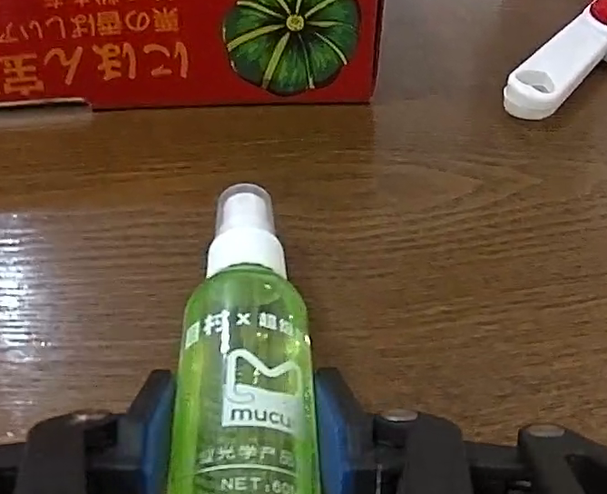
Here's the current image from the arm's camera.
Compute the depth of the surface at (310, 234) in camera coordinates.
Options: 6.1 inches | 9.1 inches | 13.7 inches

9.1 inches

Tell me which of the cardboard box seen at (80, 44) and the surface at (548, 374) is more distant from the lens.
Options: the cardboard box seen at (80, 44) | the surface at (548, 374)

the cardboard box seen at (80, 44)

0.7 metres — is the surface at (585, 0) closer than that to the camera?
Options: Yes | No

Yes

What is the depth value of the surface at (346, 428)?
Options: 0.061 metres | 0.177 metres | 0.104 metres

0.104 metres

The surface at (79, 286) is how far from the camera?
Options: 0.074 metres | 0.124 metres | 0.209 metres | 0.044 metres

0.209 metres

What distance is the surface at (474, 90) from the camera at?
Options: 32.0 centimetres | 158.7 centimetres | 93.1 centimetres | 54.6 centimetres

32.0 centimetres

